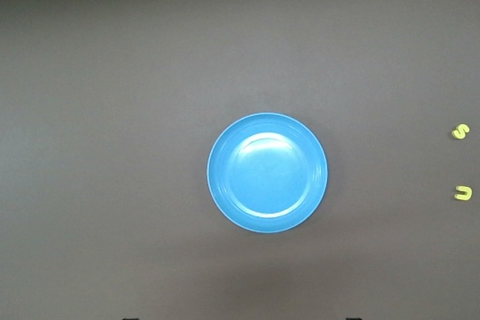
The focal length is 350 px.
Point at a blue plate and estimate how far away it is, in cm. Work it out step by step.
Location: (267, 172)
Edges: (207, 172), (326, 172)
Span in pixels = 326 - 207 = 119 px
Real span ~ 19.6 cm
Distance from the camera = focal length * real span / span in pixels = 350 * 19.6 / 119 = 57.6 cm
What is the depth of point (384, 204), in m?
0.59
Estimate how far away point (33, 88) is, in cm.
58.4
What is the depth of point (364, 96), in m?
0.57
